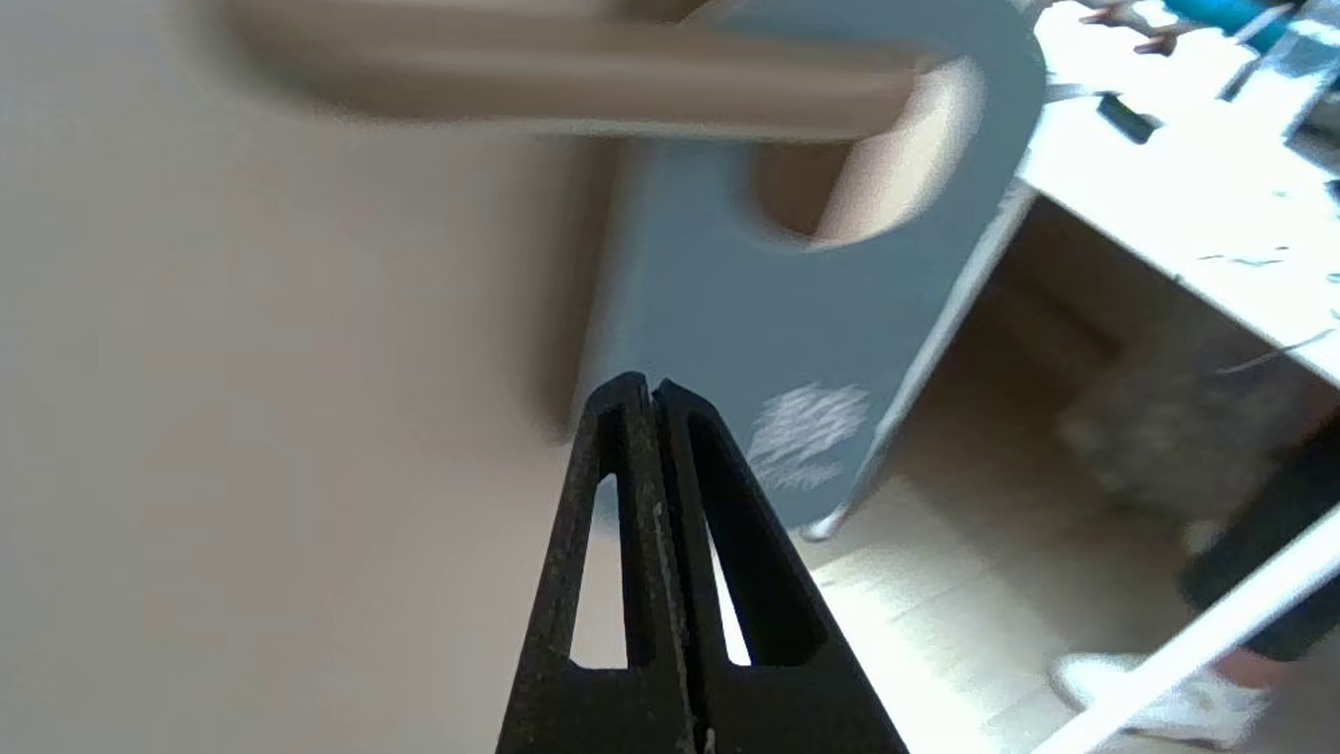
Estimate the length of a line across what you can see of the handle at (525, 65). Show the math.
Actual size ≈ 12.5 cm
Edges: (223, 26), (898, 114)
Size in the image = √((898 − 223)² + (114 − 26)²) = 681 px
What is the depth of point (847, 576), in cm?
146.2
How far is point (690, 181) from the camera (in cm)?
19.4
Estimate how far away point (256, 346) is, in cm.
26.4
